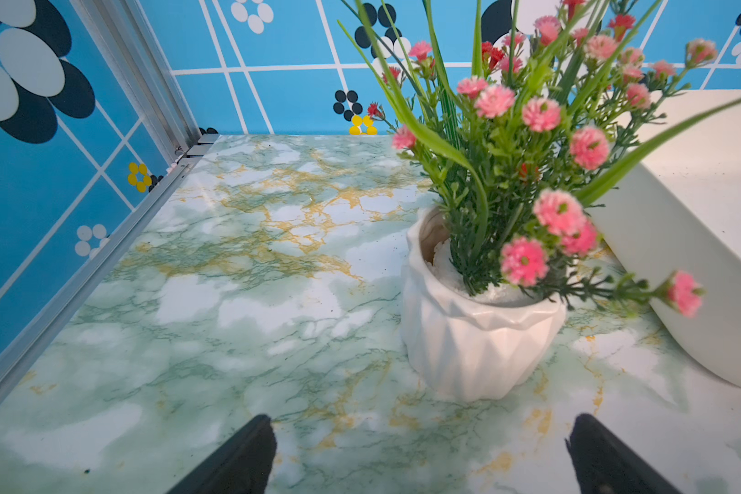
**Question:** How much should the claw move across and up or down to aim at the seated pink gypsophila at pixel (525, 268)?
A) 1 in to the left, 2 in up
B) 1 in to the right, 2 in up
C) 1 in to the left, 2 in down
D) 1 in to the right, 2 in down
**Answer:** B

**Question:** According to the camera on the gripper, do we move up or down to point at the potted gypsophila at pixel (519, 139)?
A) down
B) up
**Answer:** B

**Question:** Left of the end effector or right of it, where's the potted gypsophila at pixel (519, 139)?
A) right
B) left
**Answer:** A

**Question:** Which side would I find the white ribbed pot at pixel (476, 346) on relative to my fingers, left or right?
A) left
B) right
**Answer:** B

**Question:** Distance from the jaw tips to the white ribbed pot along the approach axis?
A) 2 in
B) 1 in
**Answer:** A

**Question:** Estimate the camera's range to the potted gypsophila at pixel (519, 139).
A) 1 in
B) 3 in
C) 2 in
**Answer:** B

